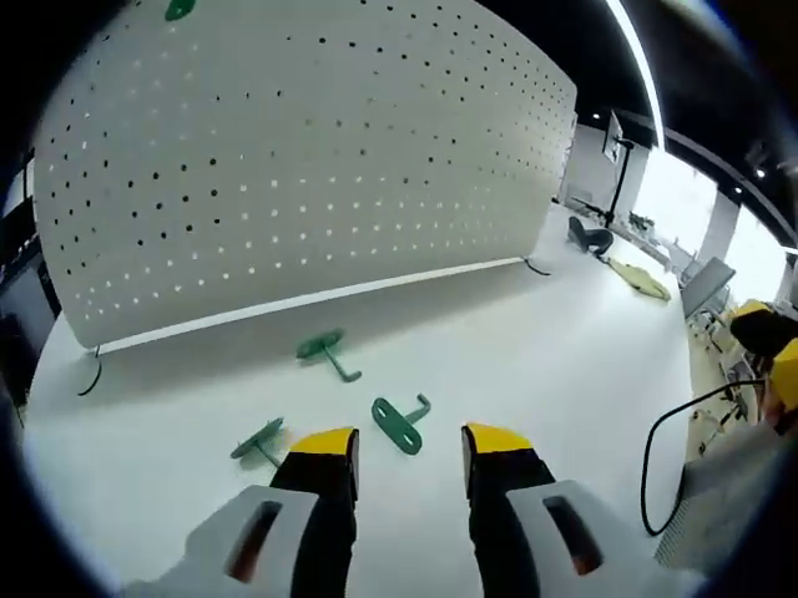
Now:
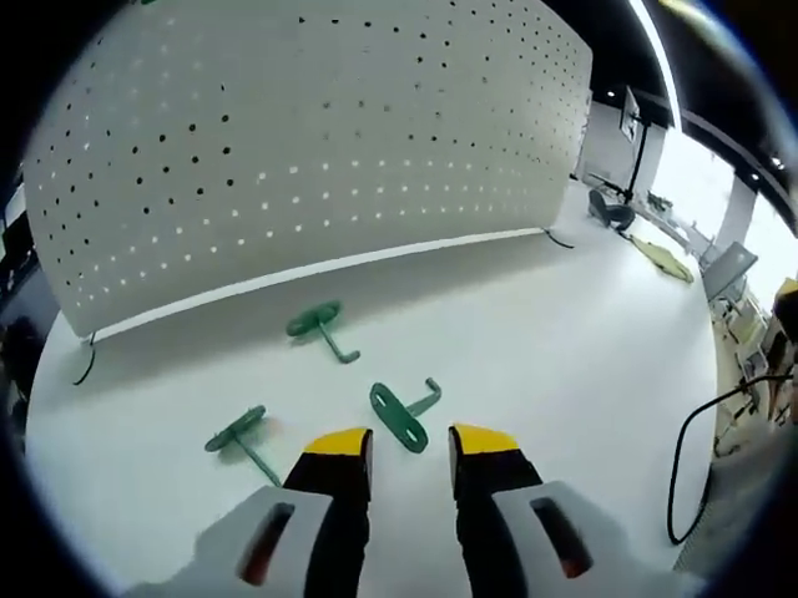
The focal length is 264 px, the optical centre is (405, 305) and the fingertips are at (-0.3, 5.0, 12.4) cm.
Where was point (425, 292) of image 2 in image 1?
[417, 319]
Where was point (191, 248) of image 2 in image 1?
[204, 273]
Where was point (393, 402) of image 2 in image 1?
[392, 413]
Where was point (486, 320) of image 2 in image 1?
[470, 344]
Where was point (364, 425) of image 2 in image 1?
[352, 426]
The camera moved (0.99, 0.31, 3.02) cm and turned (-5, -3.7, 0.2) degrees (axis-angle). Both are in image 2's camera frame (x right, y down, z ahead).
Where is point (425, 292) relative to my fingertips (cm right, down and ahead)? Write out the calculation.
Match in image 1: (417, 319)
Lens distortion: small
Without the rotation = (417, 319) rotated by (5, 3.7, -0.2) degrees = (434, 296)
Disparity in x = 434 - 425 = 9 px, too small to triangulate
Depth by eye ≈ 23.5 cm
Right of the camera = (x - centre x) * depth / focal length = (425 - 405) * 23.5 / 264 = 1.8 cm
Down from the camera = (y - centre y) * depth / focal length = (292 - 305) * 23.5 / 264 = -1.2 cm
Offset = (right, down, depth) - fingertips = (1.8, -1.2, 23.5) - (-0.3, 5.0, 12.4) = (2.1, -6.2, 11.1) cm
Would closing now pinch that exact spot? no
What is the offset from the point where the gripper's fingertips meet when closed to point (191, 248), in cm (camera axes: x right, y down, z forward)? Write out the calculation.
Match in image 1: (204, 273)
Lens distortion: too large to triangulate
Depth by eye ≈ 16.0 cm
Right of the camera ≈ -17.6 cm
Down from the camera ≈ -4.7 cm
Offset = (right, down, depth) - fingertips = (-17.6, -4.7, 16.0) - (-0.3, 5.0, 12.4) = (-17.3, -9.7, 3.6) cm
Would closing now pinch that exact spot? no
